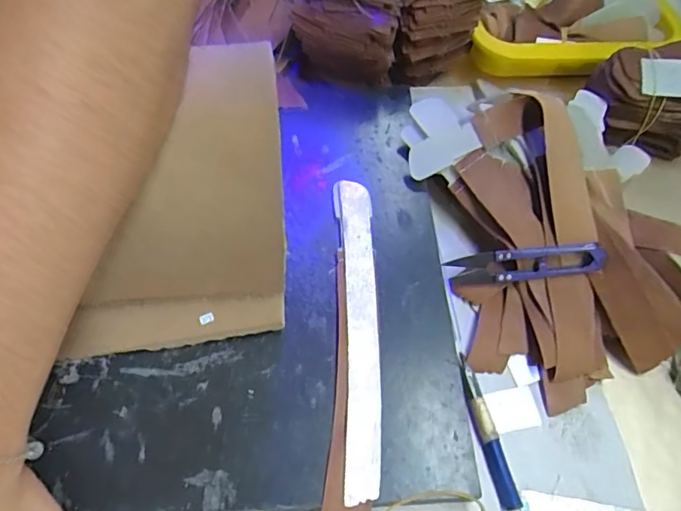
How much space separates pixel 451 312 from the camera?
318 mm

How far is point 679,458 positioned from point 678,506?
28 mm

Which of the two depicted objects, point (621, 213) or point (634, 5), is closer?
point (621, 213)

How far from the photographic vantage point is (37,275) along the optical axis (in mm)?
154

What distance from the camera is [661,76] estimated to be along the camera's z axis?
393 millimetres

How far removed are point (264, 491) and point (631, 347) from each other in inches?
9.33

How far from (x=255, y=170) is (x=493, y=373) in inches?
7.82

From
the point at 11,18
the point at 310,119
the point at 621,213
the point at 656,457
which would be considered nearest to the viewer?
the point at 11,18

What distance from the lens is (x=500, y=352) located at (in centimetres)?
32.3

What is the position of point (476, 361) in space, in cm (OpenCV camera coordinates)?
(8.5, 6.7, 32.1)

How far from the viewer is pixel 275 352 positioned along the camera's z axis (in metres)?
0.294

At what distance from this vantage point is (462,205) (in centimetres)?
36.0

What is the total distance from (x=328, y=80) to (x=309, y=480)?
12.01 inches

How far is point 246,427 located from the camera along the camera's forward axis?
27.2 centimetres

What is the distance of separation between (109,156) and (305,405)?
6.77 inches

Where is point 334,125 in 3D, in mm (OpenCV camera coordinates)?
(-5, -97, 380)

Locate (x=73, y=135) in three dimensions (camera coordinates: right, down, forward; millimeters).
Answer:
(-81, -36, 154)

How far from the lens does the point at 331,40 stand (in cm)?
38.5

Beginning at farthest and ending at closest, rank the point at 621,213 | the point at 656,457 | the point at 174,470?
the point at 621,213 > the point at 656,457 > the point at 174,470

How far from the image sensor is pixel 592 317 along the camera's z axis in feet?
1.076

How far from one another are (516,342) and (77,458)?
25.9cm

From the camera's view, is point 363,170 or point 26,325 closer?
point 26,325

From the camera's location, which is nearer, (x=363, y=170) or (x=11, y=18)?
(x=11, y=18)
